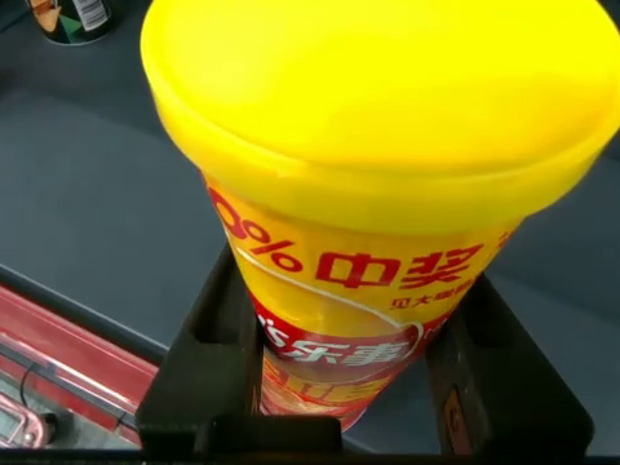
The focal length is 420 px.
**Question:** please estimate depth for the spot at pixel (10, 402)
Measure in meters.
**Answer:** 1.027 meters.

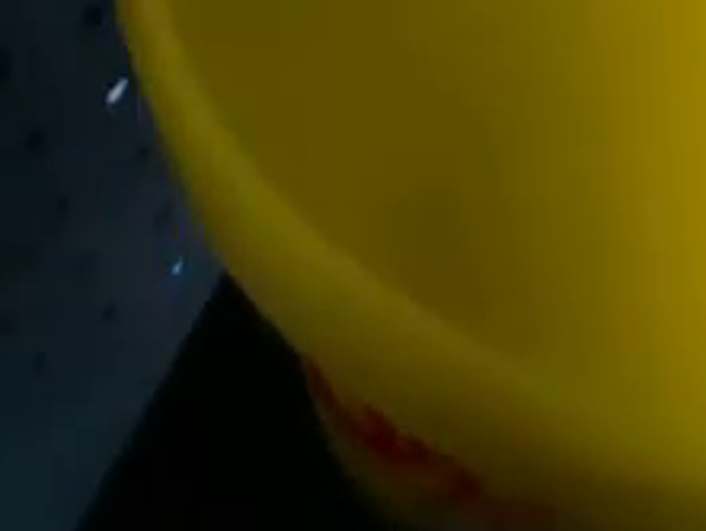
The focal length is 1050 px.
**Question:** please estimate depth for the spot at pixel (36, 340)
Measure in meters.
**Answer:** 0.327 meters.

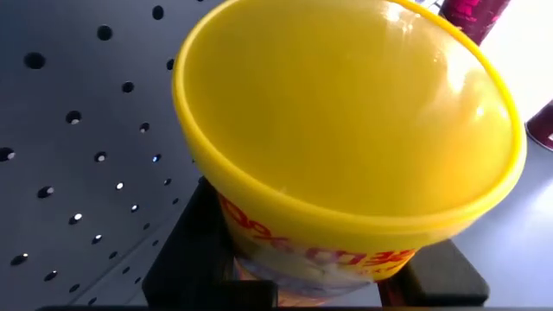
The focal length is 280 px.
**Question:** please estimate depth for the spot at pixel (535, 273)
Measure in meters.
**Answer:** 0.238 meters.

